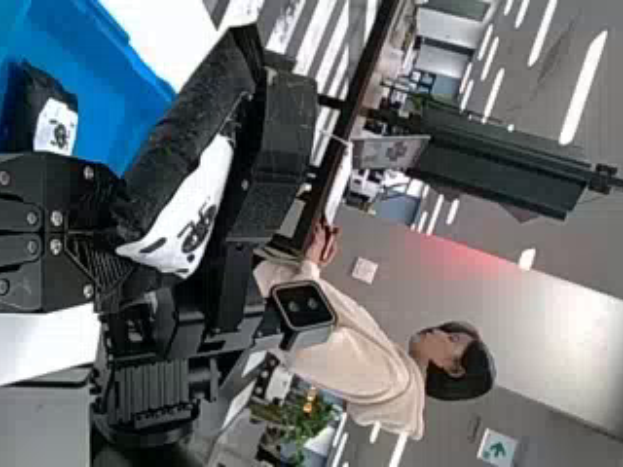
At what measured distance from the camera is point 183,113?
0.479 ft

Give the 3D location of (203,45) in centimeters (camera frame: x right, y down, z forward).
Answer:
(-17.7, -30.7, 67.1)

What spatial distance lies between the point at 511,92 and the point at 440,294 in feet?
17.731

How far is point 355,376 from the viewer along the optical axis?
1.264m

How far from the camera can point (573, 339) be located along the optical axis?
2375 millimetres

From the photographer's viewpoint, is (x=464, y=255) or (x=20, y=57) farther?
(x=464, y=255)

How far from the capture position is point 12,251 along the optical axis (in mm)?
124

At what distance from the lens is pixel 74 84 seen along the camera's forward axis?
0.436 m

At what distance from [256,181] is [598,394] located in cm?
284.3

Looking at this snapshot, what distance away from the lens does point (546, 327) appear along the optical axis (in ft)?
7.803

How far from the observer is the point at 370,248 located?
8.496ft

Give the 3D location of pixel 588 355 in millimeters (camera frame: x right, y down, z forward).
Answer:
(1476, 654, 2383)

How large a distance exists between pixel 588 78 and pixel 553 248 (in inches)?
73.60

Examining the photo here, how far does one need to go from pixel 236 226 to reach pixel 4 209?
0.086 m

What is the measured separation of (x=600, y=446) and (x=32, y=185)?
3328mm

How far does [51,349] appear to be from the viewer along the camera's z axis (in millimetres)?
524

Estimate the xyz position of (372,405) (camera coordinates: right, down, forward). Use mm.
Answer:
(180, 516, 1279)

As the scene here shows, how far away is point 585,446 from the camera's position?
2.699 meters

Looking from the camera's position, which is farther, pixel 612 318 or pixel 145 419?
pixel 612 318

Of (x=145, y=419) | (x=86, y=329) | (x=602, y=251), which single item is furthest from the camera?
(x=602, y=251)

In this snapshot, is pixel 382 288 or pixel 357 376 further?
pixel 382 288

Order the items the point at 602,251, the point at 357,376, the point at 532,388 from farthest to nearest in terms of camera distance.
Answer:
the point at 602,251
the point at 532,388
the point at 357,376

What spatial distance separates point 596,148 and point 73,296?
4.584 m
